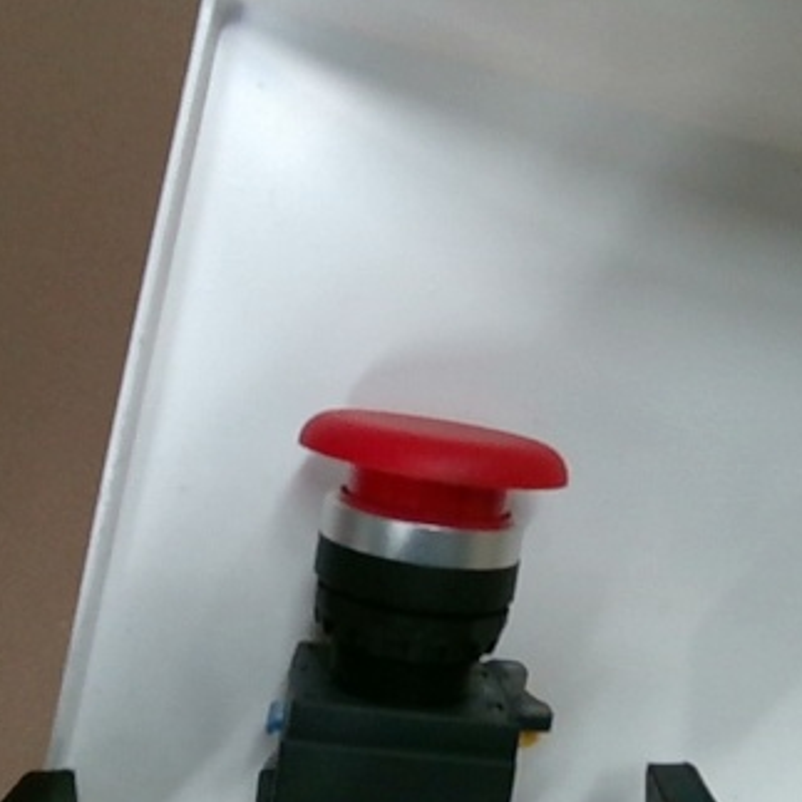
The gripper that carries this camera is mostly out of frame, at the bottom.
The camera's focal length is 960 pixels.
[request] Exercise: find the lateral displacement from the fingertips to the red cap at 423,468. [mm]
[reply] Right by 10 millimetres
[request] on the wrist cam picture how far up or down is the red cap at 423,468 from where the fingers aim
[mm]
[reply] Up by 60 millimetres
